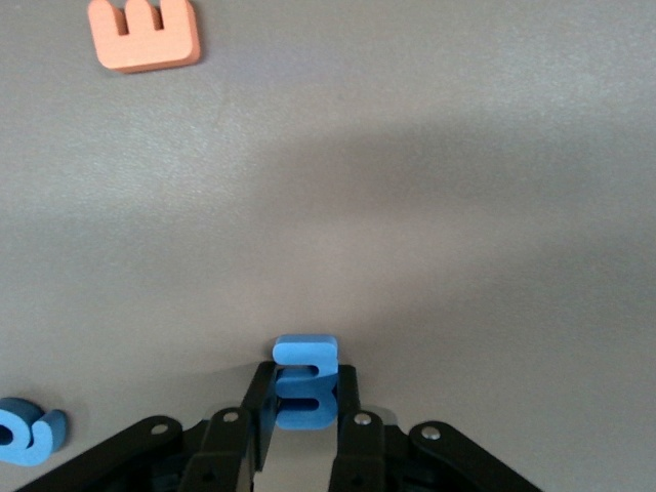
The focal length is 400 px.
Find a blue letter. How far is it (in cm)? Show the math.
Pixel: (304, 384)
Endpoints: (305, 335), (305, 429)
Apparent size = 429 − 335 = 94 px
Actual size ≈ 3.6 cm
Distance = focal length × actual size ÷ apparent size = 400 × 3.6 ÷ 94 = 15.3 cm
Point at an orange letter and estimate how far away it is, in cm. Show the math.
Pixel: (145, 34)
Endpoints: (92, 36), (199, 36)
Apparent size = 199 − 92 = 107 px
Actual size ≈ 3.4 cm
Distance = focal length × actual size ÷ apparent size = 400 × 3.4 ÷ 107 = 12.7 cm
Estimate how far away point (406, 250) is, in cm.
14.7
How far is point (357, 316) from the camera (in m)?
0.153
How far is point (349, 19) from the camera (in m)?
0.130
